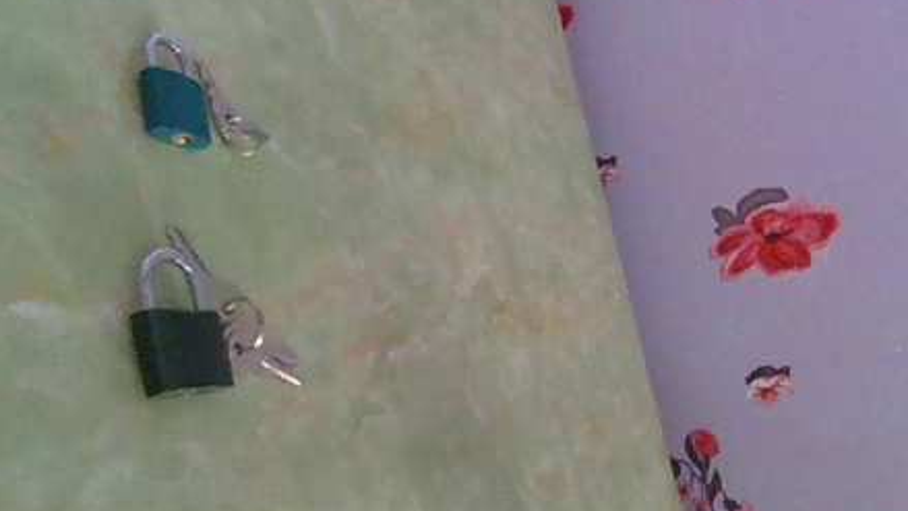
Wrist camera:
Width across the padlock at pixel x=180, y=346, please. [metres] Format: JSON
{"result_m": 0.030}
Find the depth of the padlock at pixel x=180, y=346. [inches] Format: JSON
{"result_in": 10.5}
